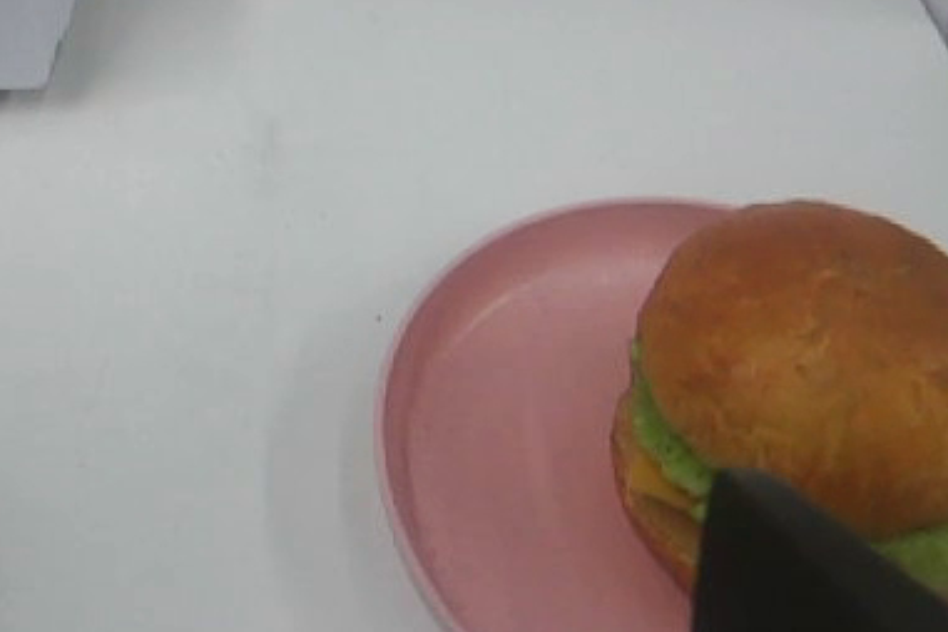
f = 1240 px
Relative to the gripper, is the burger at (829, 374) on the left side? no
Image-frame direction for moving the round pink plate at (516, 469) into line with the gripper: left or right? left
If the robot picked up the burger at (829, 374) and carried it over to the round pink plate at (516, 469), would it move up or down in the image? down
